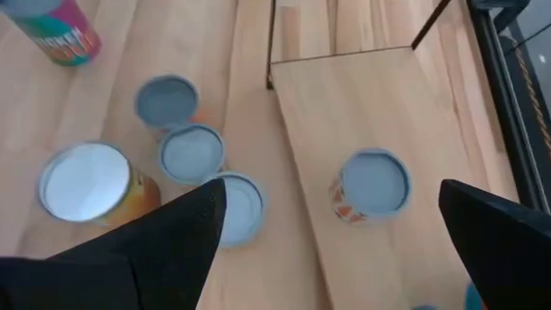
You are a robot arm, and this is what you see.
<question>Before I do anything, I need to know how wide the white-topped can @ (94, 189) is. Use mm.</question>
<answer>65 mm</answer>
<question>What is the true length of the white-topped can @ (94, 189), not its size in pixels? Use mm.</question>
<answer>105 mm</answer>
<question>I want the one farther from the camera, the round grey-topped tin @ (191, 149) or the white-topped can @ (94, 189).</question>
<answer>The round grey-topped tin</answer>
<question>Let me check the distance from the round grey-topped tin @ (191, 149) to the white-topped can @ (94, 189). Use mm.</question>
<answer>93 mm</answer>
